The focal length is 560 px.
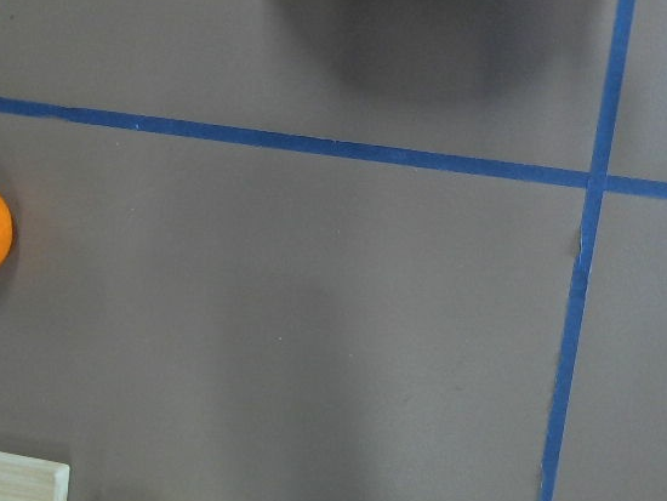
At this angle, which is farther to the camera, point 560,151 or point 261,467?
point 261,467

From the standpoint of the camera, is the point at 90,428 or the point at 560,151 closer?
the point at 560,151

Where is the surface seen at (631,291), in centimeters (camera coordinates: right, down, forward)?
(18.3, 2.5, 34.2)

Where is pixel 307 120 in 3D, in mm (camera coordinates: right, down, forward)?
(-16, -82, 354)

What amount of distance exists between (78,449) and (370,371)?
0.666 ft

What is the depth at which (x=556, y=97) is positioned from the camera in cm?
34.0

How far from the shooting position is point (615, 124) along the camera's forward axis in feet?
1.110

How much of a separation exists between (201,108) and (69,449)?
0.796ft

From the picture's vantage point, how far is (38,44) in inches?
14.41

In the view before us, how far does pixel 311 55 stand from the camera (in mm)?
352

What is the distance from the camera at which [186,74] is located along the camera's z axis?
35.9cm

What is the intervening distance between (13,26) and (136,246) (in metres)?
0.164

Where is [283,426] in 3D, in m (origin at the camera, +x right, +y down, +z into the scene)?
(-0.033, 0.114, 0.364)

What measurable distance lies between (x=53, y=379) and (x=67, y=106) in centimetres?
18.0

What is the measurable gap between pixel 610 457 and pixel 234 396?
0.241 m

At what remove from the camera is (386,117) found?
1.146 ft

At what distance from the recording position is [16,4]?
36.6cm

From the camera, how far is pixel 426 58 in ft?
1.135

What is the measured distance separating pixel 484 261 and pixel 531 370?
0.075m

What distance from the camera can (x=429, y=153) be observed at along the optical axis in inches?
13.71
